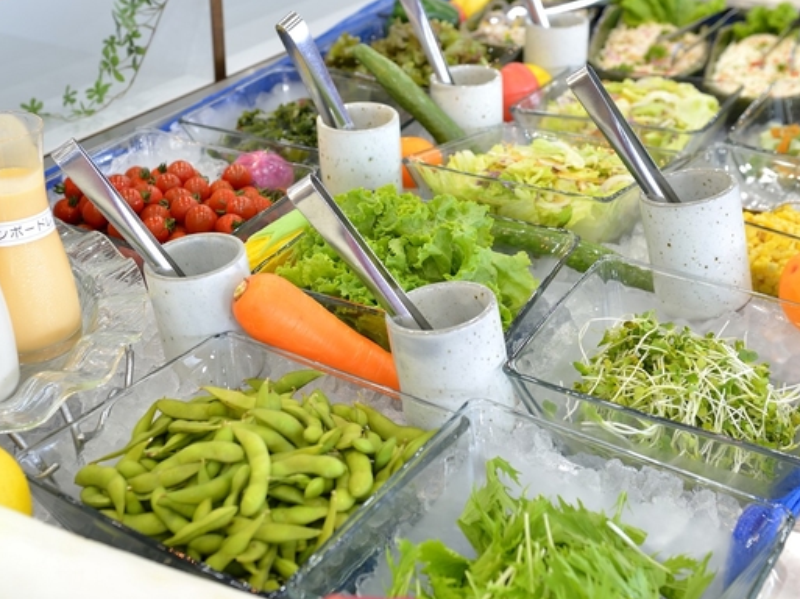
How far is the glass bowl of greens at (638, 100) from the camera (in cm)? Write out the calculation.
Opposite edges: (535, 92), (720, 126)
Physical size ≈ 31.8 cm
Size in pixels = √((720 − 535)² + (126 − 92)²) = 188 px
Focal length ≈ 1060 px
Depth = focal length × physical size ÷ size in pixels = 1060 × 31.8 ÷ 188 = 179.3 cm
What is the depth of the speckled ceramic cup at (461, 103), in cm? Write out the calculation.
Opposite edges: (429, 94), (503, 94)
Physical size ≈ 11.9 cm
Size in pixels = 503 − 429 = 74 px
Depth = focal length × physical size ÷ size in pixels = 1060 × 11.9 ÷ 74 = 170.5 cm
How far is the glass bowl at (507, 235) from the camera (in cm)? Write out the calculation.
Opposite edges: (256, 272), (569, 268)
Physical size ≈ 38.4 cm
Size in pixels = √((569 − 256)² + (272 − 268)²) = 313 px
Depth = focal length × physical size ÷ size in pixels = 1060 × 38.4 ÷ 313 = 130.0 cm
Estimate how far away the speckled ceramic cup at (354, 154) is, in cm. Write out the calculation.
Opposite edges: (359, 101), (359, 188)
Physical size ≈ 11.9 cm
Size in pixels = 188 − 101 = 87 px
Depth = focal length × physical size ÷ size in pixels = 1060 × 11.9 ÷ 87 = 145.0 cm
